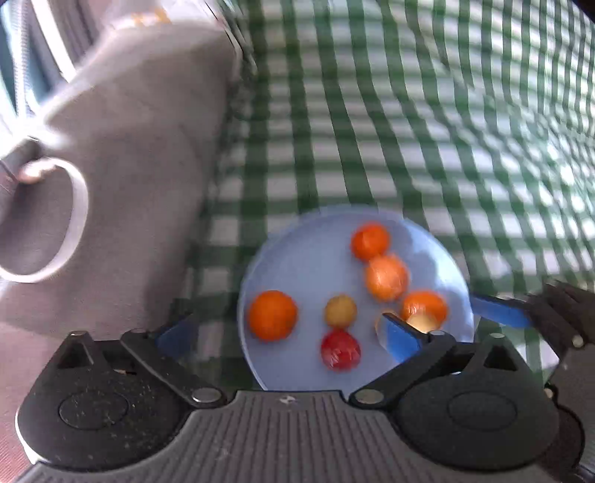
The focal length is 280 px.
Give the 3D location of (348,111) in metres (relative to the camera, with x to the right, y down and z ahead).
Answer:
(0.089, -0.207, 0.376)

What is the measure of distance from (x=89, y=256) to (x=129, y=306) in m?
0.036

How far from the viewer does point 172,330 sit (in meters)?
0.106

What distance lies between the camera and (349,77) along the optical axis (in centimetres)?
40.8

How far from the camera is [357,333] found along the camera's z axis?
0.689 ft

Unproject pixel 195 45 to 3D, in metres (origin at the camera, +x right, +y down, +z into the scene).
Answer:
(-0.104, -0.222, 0.231)

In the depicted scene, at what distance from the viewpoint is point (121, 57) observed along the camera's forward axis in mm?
190

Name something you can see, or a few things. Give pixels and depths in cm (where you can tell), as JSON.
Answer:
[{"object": "looped white cable", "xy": [76, 200]}, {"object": "large orange", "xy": [273, 315], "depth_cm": 19.0}, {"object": "green checked cloth", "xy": [409, 129], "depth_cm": 35.1}, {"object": "pale round fruit", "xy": [422, 321], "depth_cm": 19.0}, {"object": "blue plate", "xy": [308, 260], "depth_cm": 23.8}, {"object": "small yellowish fruit", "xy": [340, 311], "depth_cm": 20.3}]

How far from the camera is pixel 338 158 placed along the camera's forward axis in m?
0.320

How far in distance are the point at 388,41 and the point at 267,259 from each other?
44.0 cm

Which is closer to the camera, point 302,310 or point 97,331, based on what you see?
point 97,331

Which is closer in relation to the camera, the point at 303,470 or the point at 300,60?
the point at 303,470

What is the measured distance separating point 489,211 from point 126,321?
0.381 metres

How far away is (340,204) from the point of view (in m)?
0.285

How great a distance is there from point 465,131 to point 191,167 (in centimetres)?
41.2

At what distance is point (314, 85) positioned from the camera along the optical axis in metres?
0.411

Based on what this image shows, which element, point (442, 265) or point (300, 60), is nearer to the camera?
point (442, 265)

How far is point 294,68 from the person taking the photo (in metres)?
0.413
